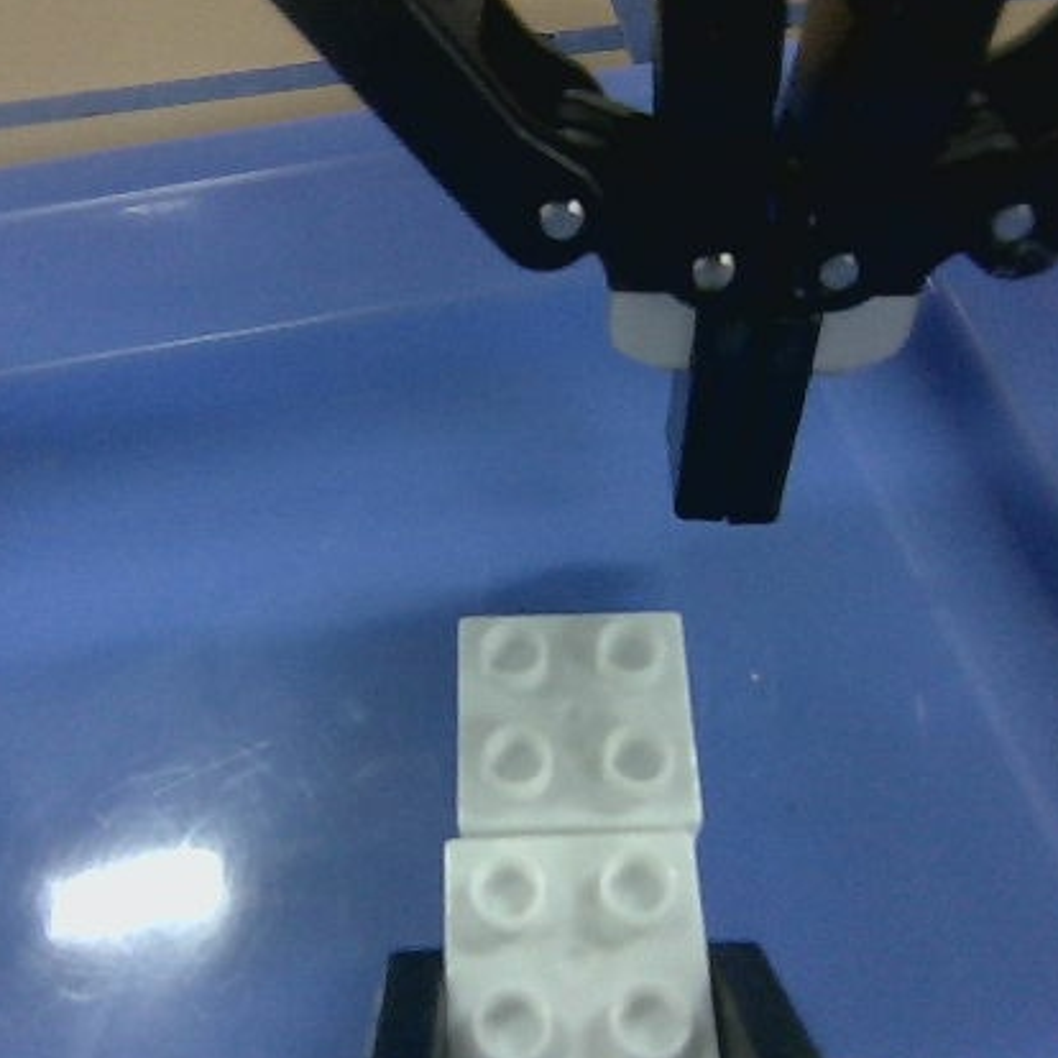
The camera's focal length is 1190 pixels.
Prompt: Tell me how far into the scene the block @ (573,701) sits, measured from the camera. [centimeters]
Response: That's 16.1 centimeters.

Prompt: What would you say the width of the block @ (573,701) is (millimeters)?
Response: 31 millimeters

